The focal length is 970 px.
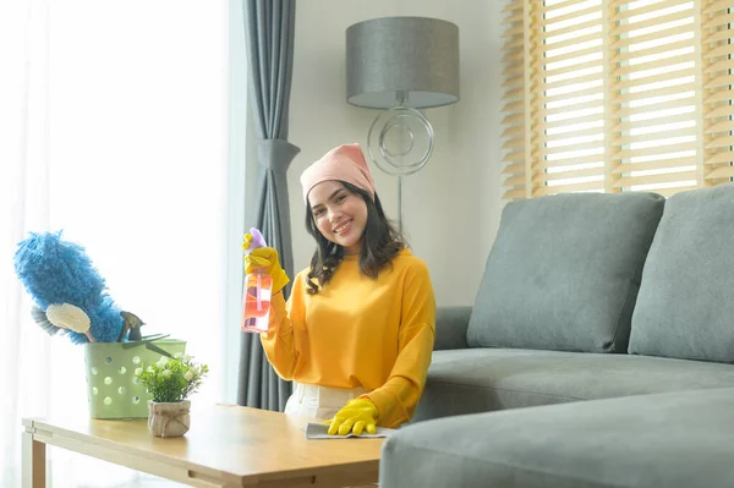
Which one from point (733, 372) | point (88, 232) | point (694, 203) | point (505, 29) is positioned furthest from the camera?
point (505, 29)

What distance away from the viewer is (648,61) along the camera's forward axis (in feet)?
11.7

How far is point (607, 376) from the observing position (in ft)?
7.29

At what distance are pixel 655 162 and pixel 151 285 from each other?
6.14ft

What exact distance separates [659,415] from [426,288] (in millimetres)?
1404

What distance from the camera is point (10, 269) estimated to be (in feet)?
10.2

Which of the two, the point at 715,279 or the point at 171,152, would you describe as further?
the point at 171,152

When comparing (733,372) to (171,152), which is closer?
(733,372)

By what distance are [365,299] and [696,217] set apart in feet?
3.21

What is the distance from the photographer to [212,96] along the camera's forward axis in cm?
372

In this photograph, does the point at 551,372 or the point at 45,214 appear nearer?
the point at 551,372

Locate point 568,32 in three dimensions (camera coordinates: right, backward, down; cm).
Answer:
(80, -383, -84)

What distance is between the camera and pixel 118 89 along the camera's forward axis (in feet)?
11.3

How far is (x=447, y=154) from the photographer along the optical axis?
4.39 m

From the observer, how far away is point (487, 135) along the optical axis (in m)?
4.23

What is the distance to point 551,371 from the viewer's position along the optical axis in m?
2.37

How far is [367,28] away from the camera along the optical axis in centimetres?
377

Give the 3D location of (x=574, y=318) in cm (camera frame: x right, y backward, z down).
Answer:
(62, -288, 22)

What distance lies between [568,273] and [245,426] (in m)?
1.35

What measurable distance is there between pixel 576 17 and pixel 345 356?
2099mm

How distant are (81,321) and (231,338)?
1554 mm

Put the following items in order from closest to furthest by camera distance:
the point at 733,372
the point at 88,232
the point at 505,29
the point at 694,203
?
the point at 733,372 < the point at 694,203 < the point at 88,232 < the point at 505,29

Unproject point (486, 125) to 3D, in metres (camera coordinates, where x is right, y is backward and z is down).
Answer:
(0.52, -4.24, -0.52)
